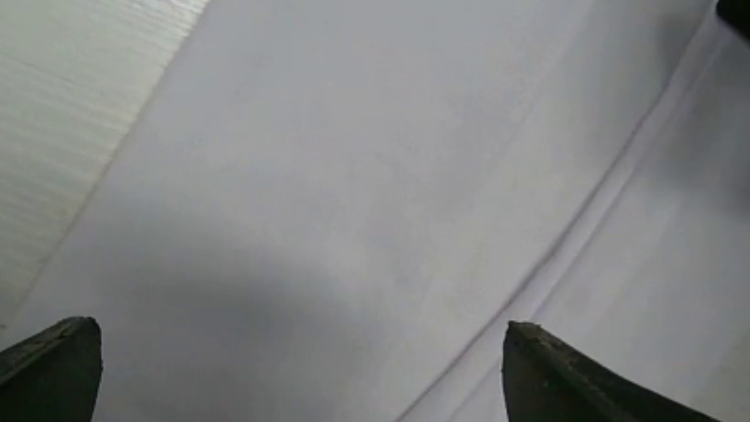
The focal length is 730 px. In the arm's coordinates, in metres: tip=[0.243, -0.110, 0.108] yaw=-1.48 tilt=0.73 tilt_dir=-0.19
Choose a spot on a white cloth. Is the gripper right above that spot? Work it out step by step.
White cloth: pixel (397, 148)
Going straight down, the gripper lands at: (239, 250)
Offset right in the picture ≈ 0.054 m
Offset up in the picture ≈ 0.034 m
Picture right, in the arm's axes = (cos(yaw), sin(yaw)) = (cos(-1.48), sin(-1.48)) = (0.091, -0.996)
Picture up, in the arm's axes = (-sin(yaw), cos(yaw)) = (0.996, 0.091)
Move = offset right × picture right + offset up × picture up = 0.054 × (0.091, -0.996) + 0.034 × (0.996, 0.091) = (0.039, -0.051) m
Target = tip + move = (0.243, -0.110) + (0.039, -0.051) = (0.282, -0.161) m
Length of the move = √(0.039² + (-0.051)²) = 0.064 m
Lined up (within 0.02 m)? 0.064 ≥ 0.02, so no
